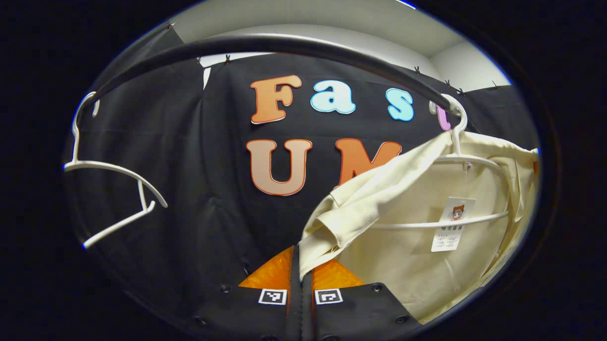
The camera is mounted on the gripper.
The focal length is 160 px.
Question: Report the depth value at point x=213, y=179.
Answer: about 30.6 in

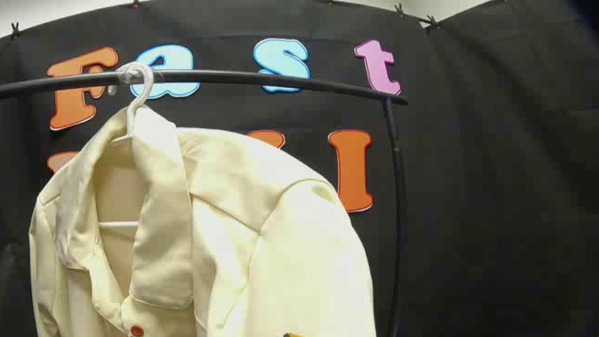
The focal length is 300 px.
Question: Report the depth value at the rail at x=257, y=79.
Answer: about 14.3 in

